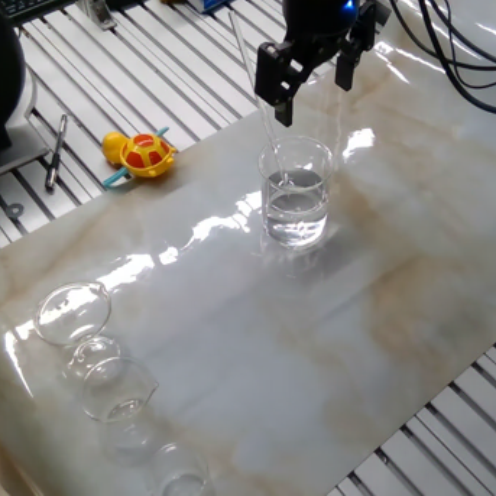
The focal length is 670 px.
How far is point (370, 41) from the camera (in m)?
0.723
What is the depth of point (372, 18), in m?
0.699
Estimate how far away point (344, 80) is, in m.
0.753
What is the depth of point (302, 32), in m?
0.641
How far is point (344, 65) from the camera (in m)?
0.740
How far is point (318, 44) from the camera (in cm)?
65.9
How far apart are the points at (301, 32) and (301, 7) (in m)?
0.028
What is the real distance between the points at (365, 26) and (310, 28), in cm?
10.0
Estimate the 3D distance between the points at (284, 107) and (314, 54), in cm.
6.8
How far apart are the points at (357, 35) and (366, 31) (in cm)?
2.8
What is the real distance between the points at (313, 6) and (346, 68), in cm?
13.8
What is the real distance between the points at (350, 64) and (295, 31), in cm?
11.1
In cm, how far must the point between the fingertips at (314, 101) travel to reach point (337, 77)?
4.4
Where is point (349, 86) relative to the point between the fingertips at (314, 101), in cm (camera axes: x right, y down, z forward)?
3.9, -1.9, 0.7
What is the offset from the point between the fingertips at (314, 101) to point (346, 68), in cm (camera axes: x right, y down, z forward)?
3.5, -3.6, -0.5
